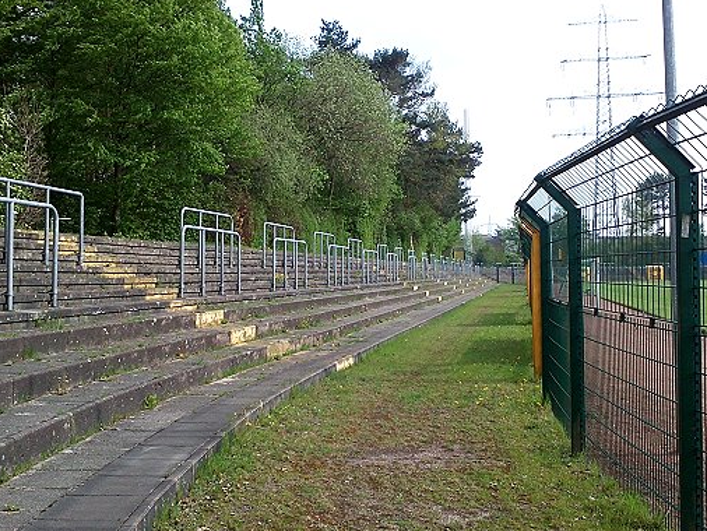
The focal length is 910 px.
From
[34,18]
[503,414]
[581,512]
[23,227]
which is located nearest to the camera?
[581,512]

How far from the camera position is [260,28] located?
40279mm

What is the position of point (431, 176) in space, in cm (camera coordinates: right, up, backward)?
(469, 537, -5497)

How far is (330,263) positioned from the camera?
2339cm

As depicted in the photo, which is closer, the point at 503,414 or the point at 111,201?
the point at 503,414

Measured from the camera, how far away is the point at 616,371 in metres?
5.43

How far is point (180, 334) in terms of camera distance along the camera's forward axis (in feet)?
32.6

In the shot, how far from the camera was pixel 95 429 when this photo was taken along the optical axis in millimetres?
6013

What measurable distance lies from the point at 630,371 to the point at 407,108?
175 ft

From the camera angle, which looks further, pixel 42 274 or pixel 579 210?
pixel 42 274

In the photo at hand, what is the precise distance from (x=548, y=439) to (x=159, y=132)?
17.1 metres

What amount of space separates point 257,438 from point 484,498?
209 centimetres

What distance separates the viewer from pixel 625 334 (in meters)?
5.17

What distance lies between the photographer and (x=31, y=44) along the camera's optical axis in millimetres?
21683

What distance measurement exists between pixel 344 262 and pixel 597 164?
19802mm

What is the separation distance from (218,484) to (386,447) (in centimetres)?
168

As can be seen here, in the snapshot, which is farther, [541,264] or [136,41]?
[136,41]

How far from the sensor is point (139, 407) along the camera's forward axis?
6928 millimetres

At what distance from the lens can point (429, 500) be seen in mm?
5075

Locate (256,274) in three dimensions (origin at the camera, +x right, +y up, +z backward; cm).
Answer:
(-182, -17, -1694)

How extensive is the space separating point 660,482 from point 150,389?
4.08 m

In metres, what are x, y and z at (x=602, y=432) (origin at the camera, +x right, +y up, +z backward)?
(1.64, -1.10, -5.95)

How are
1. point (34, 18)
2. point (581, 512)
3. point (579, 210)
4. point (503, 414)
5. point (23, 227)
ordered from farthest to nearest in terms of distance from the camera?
point (34, 18), point (23, 227), point (503, 414), point (579, 210), point (581, 512)
